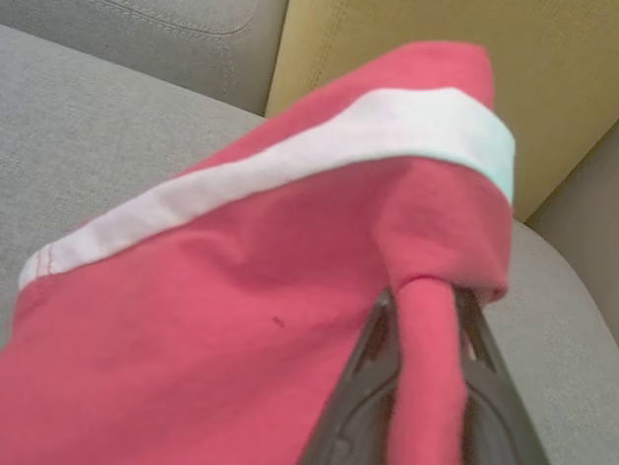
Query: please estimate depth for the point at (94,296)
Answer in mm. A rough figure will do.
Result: 135
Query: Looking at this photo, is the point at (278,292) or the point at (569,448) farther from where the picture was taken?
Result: point at (569,448)
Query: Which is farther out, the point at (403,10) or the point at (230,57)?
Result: point at (230,57)
